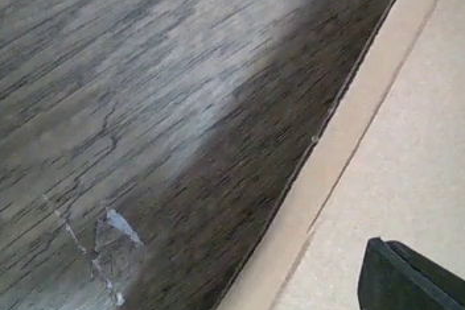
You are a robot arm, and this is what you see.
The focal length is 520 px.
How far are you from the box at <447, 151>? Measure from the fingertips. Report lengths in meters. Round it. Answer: ~0.10 m.
